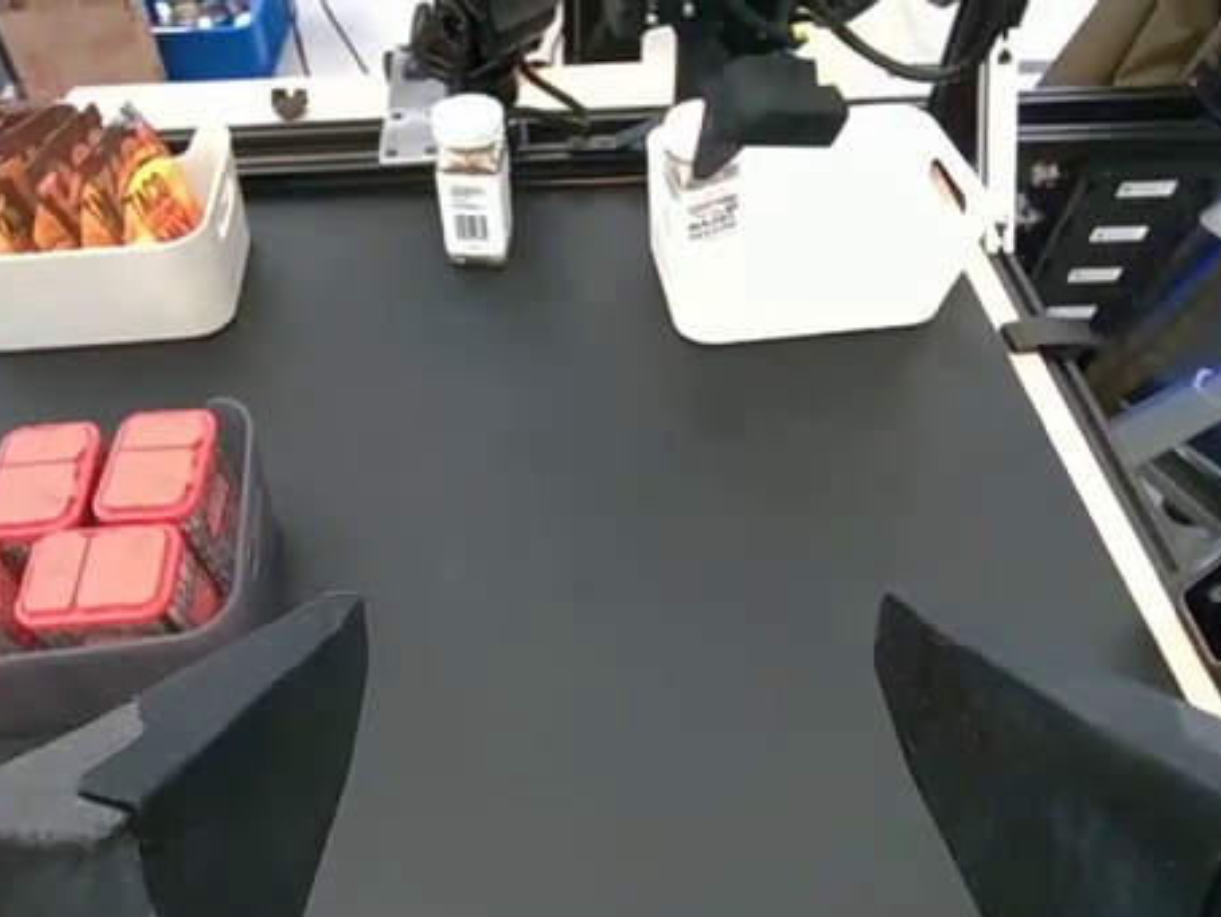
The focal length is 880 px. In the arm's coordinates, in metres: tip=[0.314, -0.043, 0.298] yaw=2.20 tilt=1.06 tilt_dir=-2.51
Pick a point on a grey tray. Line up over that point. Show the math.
Grey tray: pixel (248, 549)
Going straight down, the gripper lands: below the picture
Offset right in the picture ≈ -0.143 m
Offset up in the picture ≈ 0.184 m
Picture right, in the arm's axes = (cos(yaw), sin(yaw)) = (cos(2.20), sin(2.20)) = (-0.589, 0.808)
Picture up, in the arm's axes = (-sin(yaw), cos(yaw)) = (-0.808, -0.589)
Move = offset right * picture right + offset up * picture up = -0.143 * (-0.589, 0.808) + 0.184 * (-0.808, -0.589) = (-0.064, -0.224) m
New position = tip + move = (0.314, -0.043) + (-0.064, -0.224) = (0.250, -0.267) m
Distance to move = sqrt((-0.064)^2 + (-0.224)^2) = 0.233 m
Lined up already (within 0.02 m)? 0.233 >= 0.02, so no
